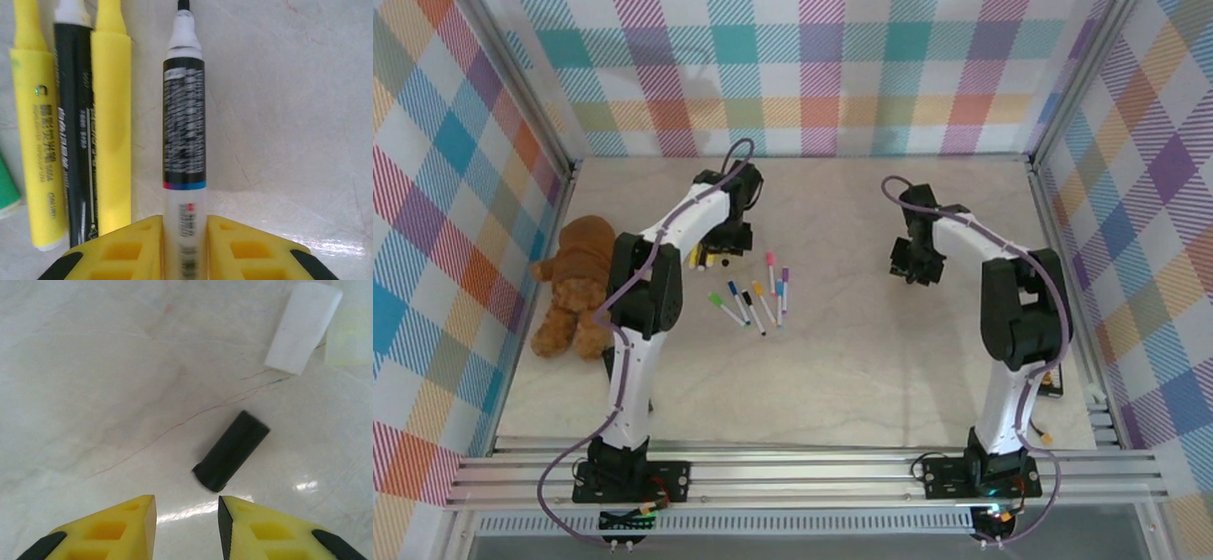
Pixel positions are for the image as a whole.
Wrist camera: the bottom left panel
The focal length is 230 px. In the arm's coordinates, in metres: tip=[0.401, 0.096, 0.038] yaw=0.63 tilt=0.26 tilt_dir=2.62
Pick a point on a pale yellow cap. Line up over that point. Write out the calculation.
Pale yellow cap: pixel (349, 335)
Spot straight below the gripper: (192, 477)
Error right in the picture ~ 0.065 m
Error up in the picture ~ 0.067 m
Picture right, in the arm's axes = (cos(yaw), sin(yaw)) = (cos(0.63), sin(0.63)) = (0.808, 0.589)
Picture up, in the arm's axes = (-sin(yaw), cos(yaw)) = (-0.589, 0.808)
Move = error right * picture right + error up * picture up = 0.065 * (0.808, 0.589) + 0.067 * (-0.589, 0.808) = (0.013, 0.092) m
Target = tip + move = (0.401, 0.096) + (0.013, 0.092) = (0.414, 0.188) m
Length of the move = sqrt(0.013**2 + 0.092**2) = 0.093 m
Already lined up (within 0.02 m)? 0.093 >= 0.02, so no
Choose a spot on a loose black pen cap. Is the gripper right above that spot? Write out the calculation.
Loose black pen cap: pixel (233, 450)
Spot straight below the gripper: (192, 477)
Error right in the picture ~ 0.019 m
Error up in the picture ~ 0.019 m
Picture right, in the arm's axes = (cos(yaw), sin(yaw)) = (cos(0.63), sin(0.63)) = (0.808, 0.589)
Picture up, in the arm's axes = (-sin(yaw), cos(yaw)) = (-0.589, 0.808)
Move = error right * picture right + error up * picture up = 0.019 * (0.808, 0.589) + 0.019 * (-0.589, 0.808) = (0.004, 0.027) m
Target = tip + move = (0.401, 0.096) + (0.004, 0.027) = (0.405, 0.123) m
Length of the move = sqrt(0.004**2 + 0.027**2) = 0.027 m
Lined up (within 0.02 m)? 0.027 >= 0.02, so no
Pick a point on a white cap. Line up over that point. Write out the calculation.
White cap: pixel (303, 327)
Spot straight below the gripper: (192, 477)
Error right in the picture ~ 0.042 m
Error up in the picture ~ 0.070 m
Picture right, in the arm's axes = (cos(yaw), sin(yaw)) = (cos(0.63), sin(0.63)) = (0.808, 0.589)
Picture up, in the arm's axes = (-sin(yaw), cos(yaw)) = (-0.589, 0.808)
Move = error right * picture right + error up * picture up = 0.042 * (0.808, 0.589) + 0.070 * (-0.589, 0.808) = (-0.007, 0.081) m
Target = tip + move = (0.401, 0.096) + (-0.007, 0.081) = (0.394, 0.177) m
Length of the move = sqrt((-0.007)**2 + 0.081**2) = 0.081 m
Already lined up (within 0.02 m)? 0.081 >= 0.02, so no
